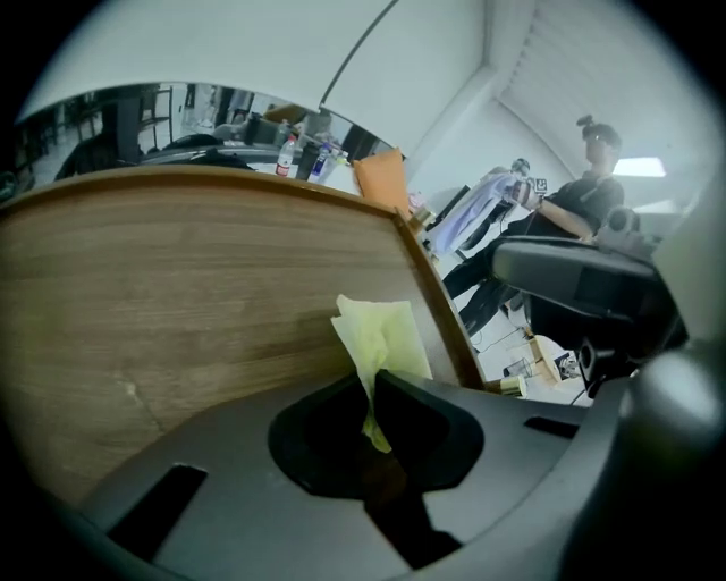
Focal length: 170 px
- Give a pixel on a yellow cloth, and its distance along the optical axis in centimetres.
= (x=383, y=333), 11.8 centimeters
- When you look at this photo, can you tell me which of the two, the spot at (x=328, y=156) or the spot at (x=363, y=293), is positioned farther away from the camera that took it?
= spot at (x=328, y=156)
